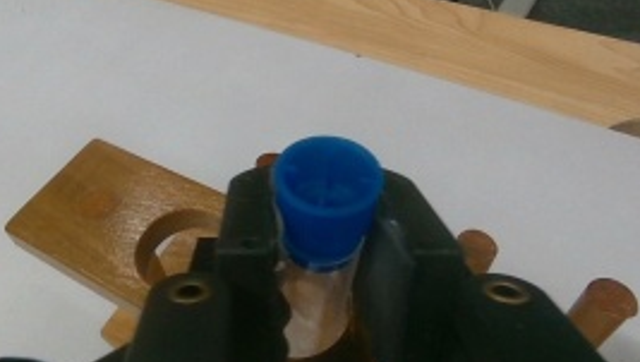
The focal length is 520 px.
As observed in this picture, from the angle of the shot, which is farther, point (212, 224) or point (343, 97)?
point (343, 97)

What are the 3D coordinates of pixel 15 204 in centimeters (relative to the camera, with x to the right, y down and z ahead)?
(-14.5, 1.1, 23.4)

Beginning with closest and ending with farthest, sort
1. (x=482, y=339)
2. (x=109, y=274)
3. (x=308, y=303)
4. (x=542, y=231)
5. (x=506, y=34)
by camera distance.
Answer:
(x=482, y=339) → (x=308, y=303) → (x=109, y=274) → (x=542, y=231) → (x=506, y=34)

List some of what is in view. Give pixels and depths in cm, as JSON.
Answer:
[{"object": "blue-capped tube", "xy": [324, 221], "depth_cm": 8.0}]

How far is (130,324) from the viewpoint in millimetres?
179

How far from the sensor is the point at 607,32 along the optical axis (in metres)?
1.285

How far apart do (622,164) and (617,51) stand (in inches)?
4.32

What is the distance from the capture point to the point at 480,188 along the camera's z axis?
0.233 meters

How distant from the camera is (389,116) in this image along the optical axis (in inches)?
10.32

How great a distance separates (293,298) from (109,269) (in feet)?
0.169

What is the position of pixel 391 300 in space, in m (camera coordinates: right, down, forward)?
(0.010, 0.018, 0.078)

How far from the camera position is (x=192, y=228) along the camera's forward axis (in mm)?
127

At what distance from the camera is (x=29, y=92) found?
283 mm

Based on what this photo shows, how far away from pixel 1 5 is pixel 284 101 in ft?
0.751

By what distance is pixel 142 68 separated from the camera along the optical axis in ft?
0.958

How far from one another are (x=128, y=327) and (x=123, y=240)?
0.243 feet

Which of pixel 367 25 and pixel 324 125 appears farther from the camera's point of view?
pixel 367 25

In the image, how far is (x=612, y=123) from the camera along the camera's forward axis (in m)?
0.282
